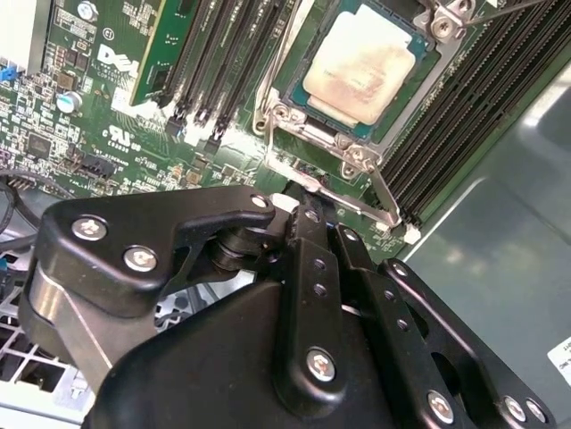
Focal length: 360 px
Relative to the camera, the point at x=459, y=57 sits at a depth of 0.170 m.
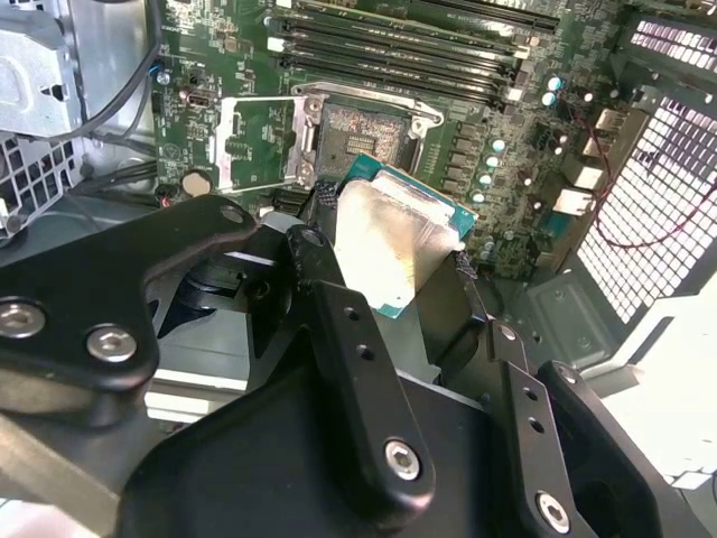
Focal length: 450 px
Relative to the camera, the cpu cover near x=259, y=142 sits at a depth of 0.311 m.
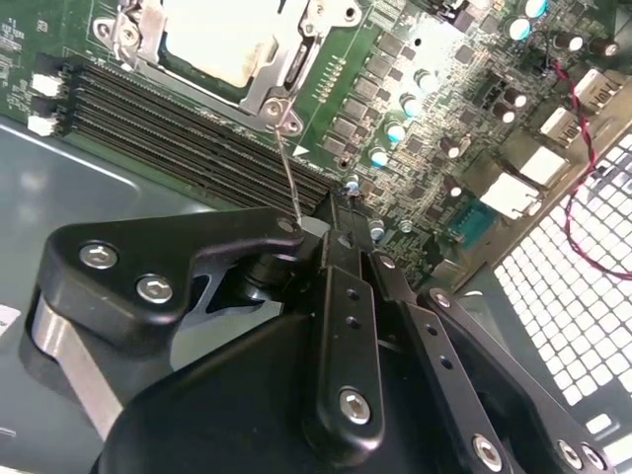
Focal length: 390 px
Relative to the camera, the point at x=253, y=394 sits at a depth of 0.064 m.
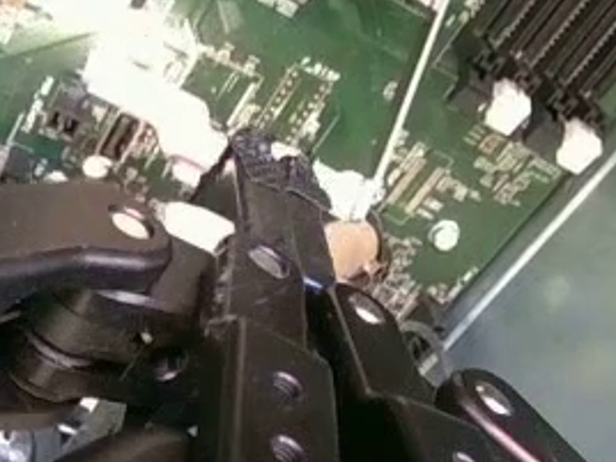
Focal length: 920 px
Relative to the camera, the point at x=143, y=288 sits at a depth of 0.113 m.
